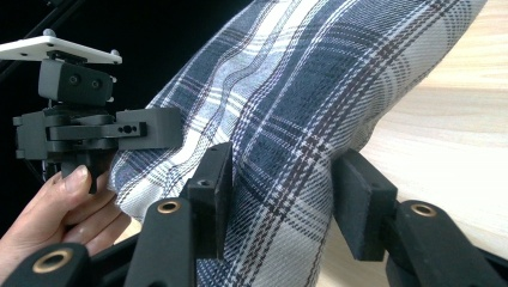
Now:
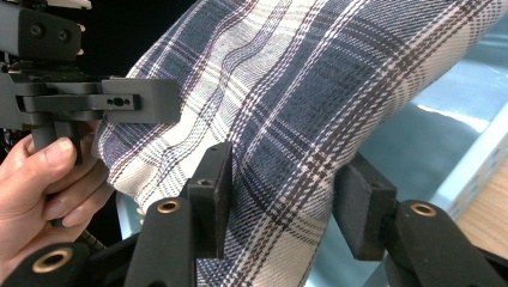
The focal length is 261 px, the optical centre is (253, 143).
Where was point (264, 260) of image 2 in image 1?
moved
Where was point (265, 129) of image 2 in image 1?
moved
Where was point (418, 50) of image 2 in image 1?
moved
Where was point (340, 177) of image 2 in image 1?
on the gripper
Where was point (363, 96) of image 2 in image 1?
moved
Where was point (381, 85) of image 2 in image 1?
moved
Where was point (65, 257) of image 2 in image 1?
on the gripper
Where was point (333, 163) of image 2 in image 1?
moved
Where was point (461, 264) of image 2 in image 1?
on the gripper
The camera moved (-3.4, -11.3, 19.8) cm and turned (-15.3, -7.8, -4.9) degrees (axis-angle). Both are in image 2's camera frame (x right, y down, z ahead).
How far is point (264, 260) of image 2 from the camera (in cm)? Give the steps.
Same point in image 1: it moved, so can't triangulate
Depth by eye: about 7.8 cm
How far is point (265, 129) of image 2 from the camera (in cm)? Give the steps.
Same point in image 1: it moved, so can't triangulate
Depth by eye: about 8.3 cm
